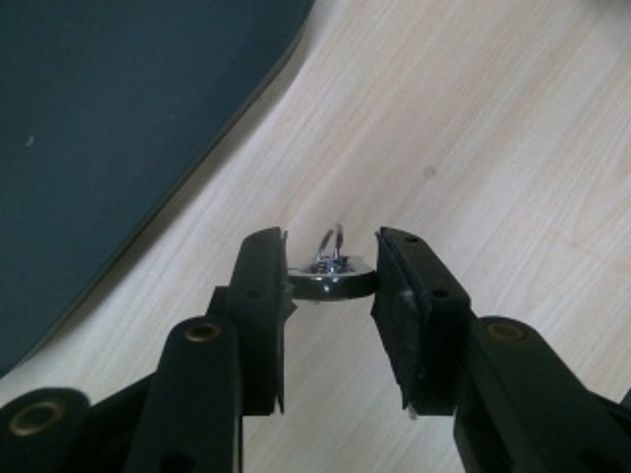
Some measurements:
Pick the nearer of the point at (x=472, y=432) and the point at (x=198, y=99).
The point at (x=472, y=432).
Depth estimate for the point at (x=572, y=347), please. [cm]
Approx. 22.1 centimetres.
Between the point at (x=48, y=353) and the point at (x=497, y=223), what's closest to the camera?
The point at (x=48, y=353).
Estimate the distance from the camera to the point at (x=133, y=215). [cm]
Approx. 17.7 centimetres.
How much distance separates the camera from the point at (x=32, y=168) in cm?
Approx. 16.9 centimetres.
